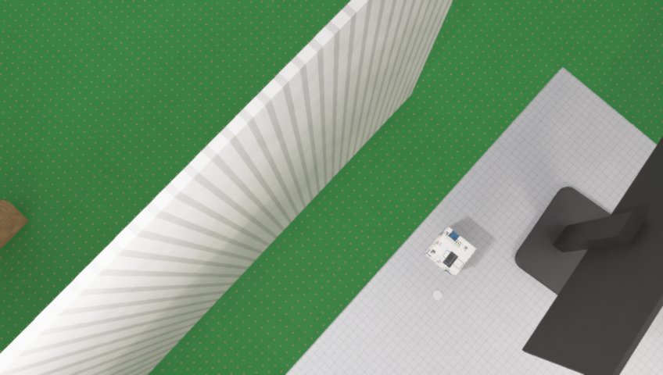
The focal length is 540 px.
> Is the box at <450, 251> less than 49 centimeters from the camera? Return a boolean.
False
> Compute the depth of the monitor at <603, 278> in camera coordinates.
About 93.3 centimeters
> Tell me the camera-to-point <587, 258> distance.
About 105.1 centimeters
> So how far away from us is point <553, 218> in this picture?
About 120.4 centimeters
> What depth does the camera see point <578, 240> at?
About 107.4 centimeters
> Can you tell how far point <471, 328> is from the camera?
About 117.3 centimeters
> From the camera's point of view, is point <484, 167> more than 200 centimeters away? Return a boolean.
False
